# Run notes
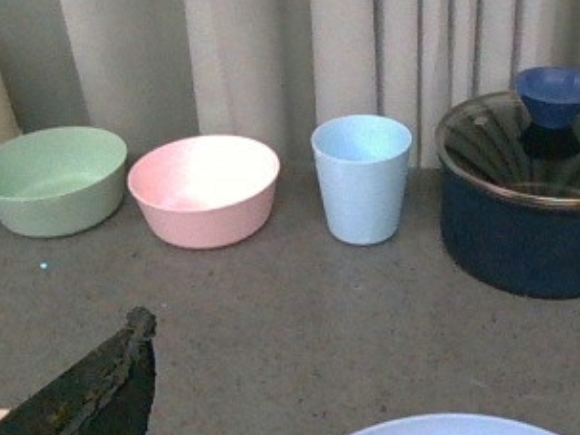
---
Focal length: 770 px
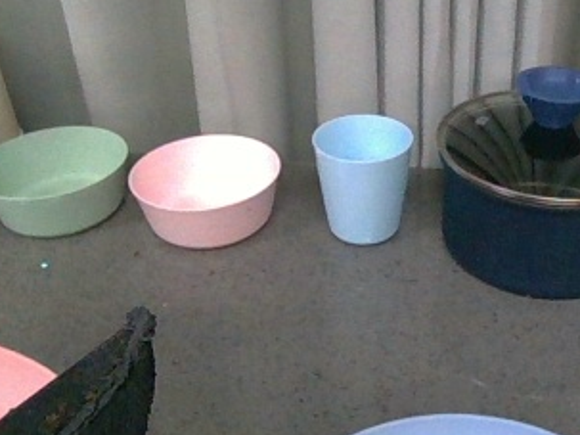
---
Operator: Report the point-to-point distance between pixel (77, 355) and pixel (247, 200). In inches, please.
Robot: 6.2
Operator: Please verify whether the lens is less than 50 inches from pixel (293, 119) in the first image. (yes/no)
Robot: Yes.
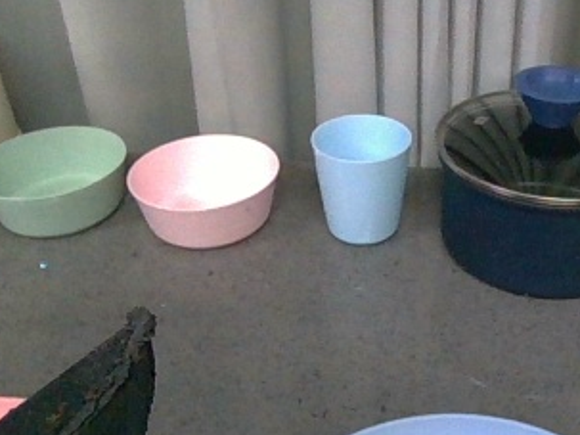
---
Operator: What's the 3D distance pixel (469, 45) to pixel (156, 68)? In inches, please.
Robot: 11.3
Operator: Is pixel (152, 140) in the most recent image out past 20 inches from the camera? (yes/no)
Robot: Yes.
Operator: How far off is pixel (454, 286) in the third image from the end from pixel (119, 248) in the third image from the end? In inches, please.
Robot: 10.2
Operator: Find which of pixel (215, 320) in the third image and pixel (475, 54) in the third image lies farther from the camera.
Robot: pixel (475, 54) in the third image
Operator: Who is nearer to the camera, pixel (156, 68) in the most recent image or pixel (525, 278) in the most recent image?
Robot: pixel (525, 278) in the most recent image
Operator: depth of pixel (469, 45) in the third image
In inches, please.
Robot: 24.0
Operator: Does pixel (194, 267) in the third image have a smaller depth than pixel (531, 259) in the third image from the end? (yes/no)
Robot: No.
